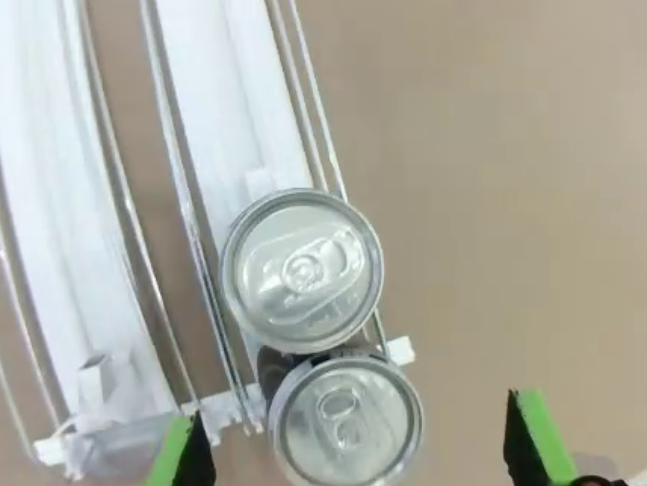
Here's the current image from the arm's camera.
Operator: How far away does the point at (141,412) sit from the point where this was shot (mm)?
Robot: 307 mm
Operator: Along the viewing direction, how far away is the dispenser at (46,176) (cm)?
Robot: 30.0 cm
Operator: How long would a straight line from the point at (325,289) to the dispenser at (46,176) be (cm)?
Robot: 21.1 cm
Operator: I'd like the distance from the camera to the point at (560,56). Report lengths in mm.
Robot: 359 mm
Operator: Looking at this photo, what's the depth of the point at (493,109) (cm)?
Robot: 35.0 cm
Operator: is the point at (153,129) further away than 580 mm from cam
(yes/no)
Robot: no
